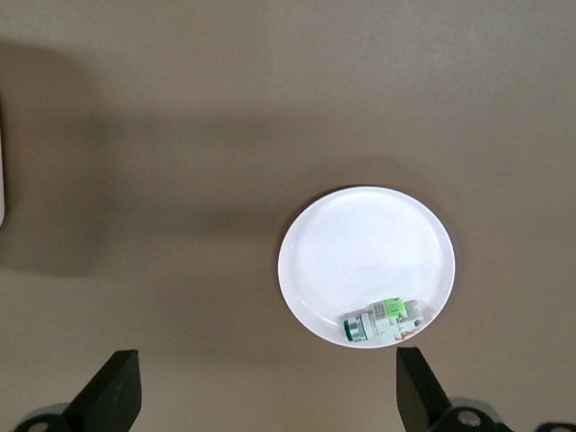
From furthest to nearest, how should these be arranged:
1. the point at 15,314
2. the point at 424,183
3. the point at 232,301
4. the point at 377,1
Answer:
the point at 15,314 > the point at 232,301 > the point at 424,183 > the point at 377,1

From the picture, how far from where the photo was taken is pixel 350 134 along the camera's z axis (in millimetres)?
436

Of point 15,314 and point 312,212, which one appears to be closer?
point 312,212

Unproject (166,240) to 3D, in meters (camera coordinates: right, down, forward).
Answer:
(-0.135, 0.027, 0.490)

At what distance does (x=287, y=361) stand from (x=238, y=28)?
0.371 m

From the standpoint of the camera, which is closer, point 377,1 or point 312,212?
point 377,1

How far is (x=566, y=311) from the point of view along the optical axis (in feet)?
1.551

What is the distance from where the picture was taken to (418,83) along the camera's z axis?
41.5 cm

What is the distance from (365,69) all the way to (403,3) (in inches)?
2.66

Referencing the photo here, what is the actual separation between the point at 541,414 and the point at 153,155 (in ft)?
1.757

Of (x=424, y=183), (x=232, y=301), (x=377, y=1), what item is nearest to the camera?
(x=377, y=1)

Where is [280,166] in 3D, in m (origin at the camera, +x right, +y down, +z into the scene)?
(-0.007, -0.051, 0.453)

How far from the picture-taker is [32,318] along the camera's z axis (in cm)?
53.8

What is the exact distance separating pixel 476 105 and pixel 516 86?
0.134 ft

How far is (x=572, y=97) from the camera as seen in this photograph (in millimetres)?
405

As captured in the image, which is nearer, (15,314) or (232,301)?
(232,301)

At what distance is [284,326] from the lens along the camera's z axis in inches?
20.06

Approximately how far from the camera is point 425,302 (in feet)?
1.561

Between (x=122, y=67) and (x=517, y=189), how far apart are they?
1.375ft

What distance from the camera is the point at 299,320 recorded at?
48.4cm

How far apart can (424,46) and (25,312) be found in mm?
542

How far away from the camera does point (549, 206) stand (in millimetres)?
439

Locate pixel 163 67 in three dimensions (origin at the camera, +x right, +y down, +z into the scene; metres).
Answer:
(-0.125, -0.149, 0.432)
